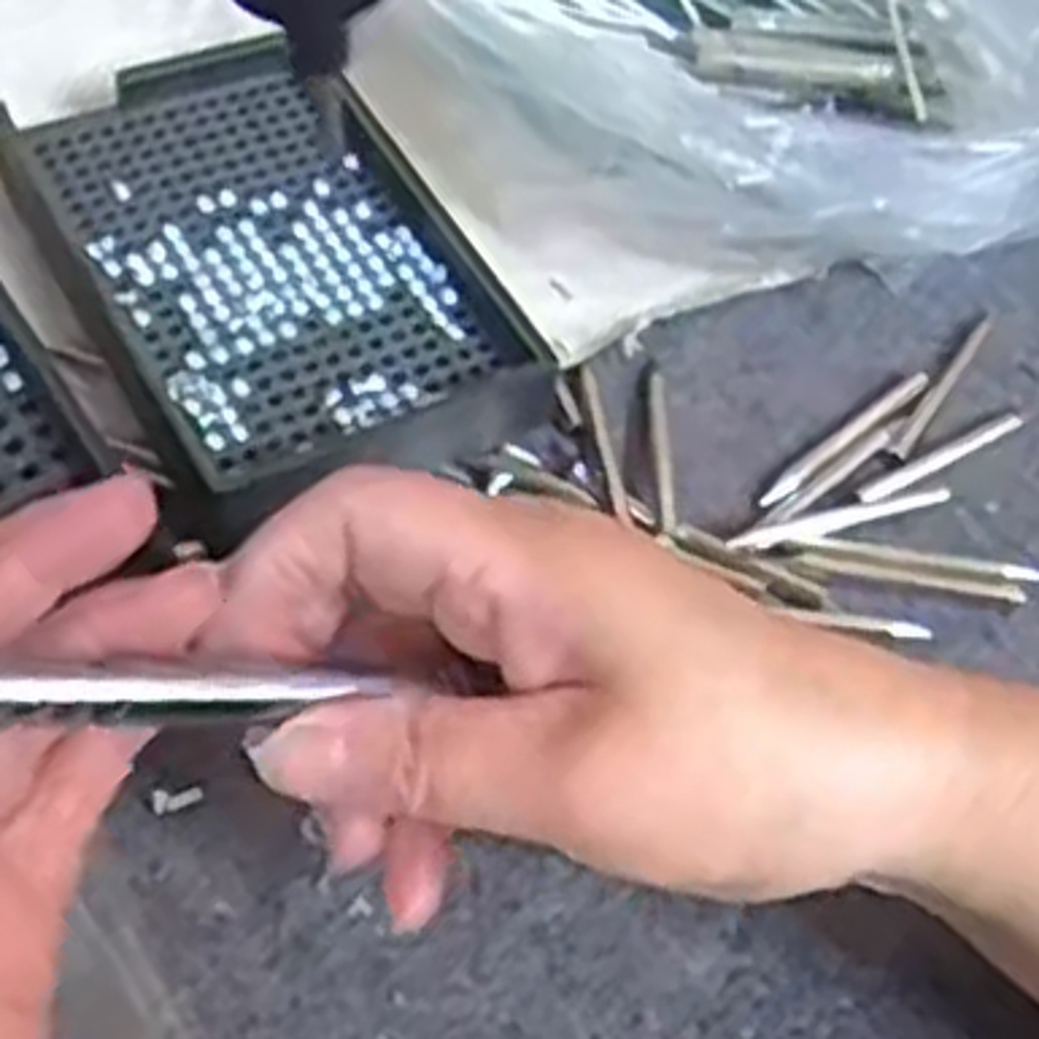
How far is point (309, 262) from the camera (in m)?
0.397
